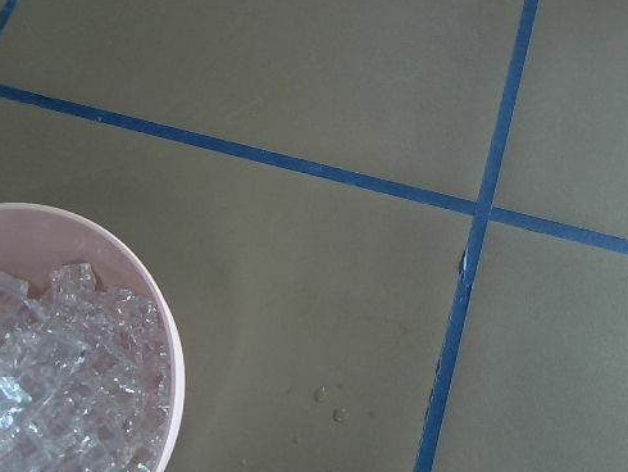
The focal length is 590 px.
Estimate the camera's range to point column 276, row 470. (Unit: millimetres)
I'd say 373 mm.

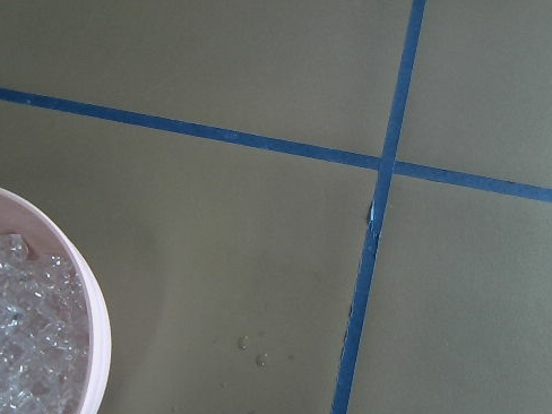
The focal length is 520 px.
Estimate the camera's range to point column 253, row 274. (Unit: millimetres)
I'd say 374 mm.

